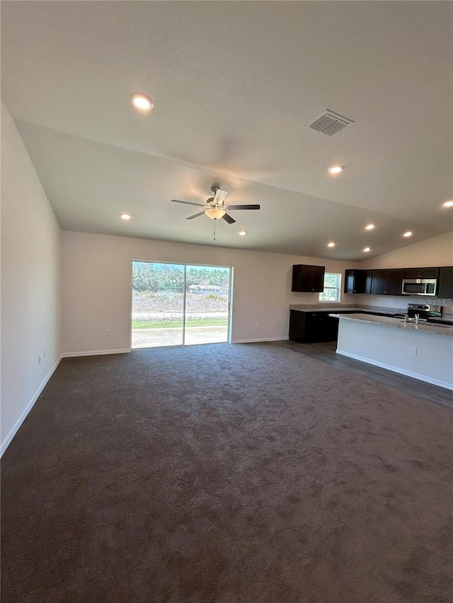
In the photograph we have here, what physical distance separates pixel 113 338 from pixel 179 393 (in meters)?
2.60

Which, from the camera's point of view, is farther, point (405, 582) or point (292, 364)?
point (292, 364)

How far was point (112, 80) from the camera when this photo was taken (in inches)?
69.9

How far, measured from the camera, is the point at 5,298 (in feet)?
6.94

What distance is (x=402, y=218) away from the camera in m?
4.89

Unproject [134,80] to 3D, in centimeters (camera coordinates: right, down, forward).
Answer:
(-65, -156, 177)

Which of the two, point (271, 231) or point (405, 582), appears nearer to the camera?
point (405, 582)

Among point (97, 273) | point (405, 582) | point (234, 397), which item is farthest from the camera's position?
point (97, 273)

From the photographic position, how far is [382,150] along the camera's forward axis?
2.59 m

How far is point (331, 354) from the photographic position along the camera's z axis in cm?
570

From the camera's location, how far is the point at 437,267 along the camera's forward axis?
19.5ft

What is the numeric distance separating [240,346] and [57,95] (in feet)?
17.6

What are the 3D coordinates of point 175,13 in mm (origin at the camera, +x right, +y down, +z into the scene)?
(-275, -1570, 1361)

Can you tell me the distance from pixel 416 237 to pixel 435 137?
15.6ft

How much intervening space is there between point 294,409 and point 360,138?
299 cm

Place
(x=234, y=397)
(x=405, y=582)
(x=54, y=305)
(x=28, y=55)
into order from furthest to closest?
(x=54, y=305) → (x=234, y=397) → (x=28, y=55) → (x=405, y=582)

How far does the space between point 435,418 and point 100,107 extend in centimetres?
462

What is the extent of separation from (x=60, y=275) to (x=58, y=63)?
148 inches

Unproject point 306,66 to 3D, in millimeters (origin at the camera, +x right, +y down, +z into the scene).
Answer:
(527, -1555, 1657)

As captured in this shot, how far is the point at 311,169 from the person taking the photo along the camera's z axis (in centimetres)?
298

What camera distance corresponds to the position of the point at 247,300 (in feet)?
21.7

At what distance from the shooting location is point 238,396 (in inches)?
133

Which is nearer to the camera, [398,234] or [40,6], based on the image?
[40,6]
